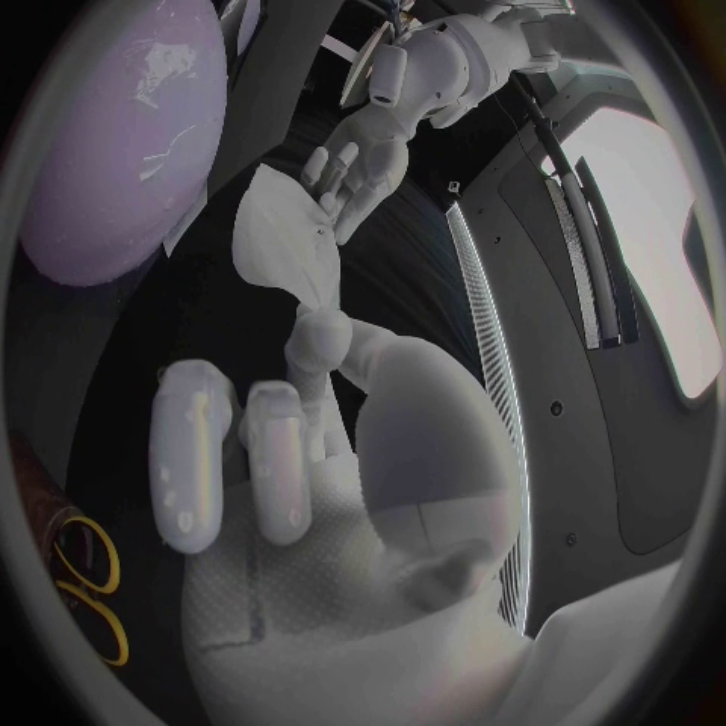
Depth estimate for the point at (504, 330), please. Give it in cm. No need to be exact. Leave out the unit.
137
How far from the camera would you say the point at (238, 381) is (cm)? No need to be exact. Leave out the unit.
51
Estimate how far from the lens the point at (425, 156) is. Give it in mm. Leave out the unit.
1956
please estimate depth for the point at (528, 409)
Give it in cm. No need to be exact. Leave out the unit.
106
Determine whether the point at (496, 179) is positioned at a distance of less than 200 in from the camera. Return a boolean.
True
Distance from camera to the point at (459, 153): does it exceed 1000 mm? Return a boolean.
True
